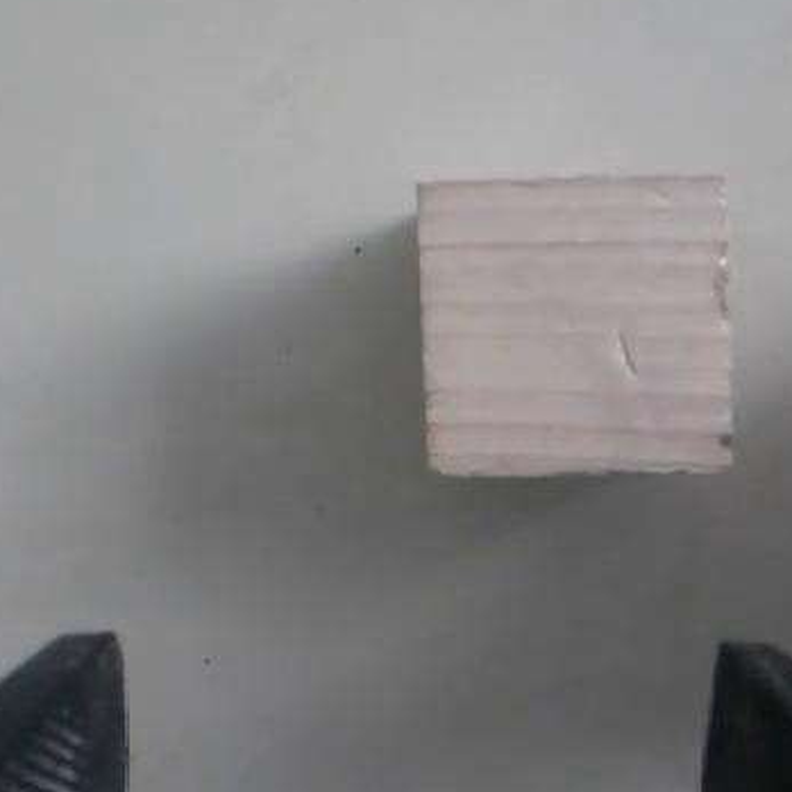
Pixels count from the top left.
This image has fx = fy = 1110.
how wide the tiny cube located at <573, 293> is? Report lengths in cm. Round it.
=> Something like 5 cm.
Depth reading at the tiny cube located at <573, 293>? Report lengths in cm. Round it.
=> Maybe 18 cm.
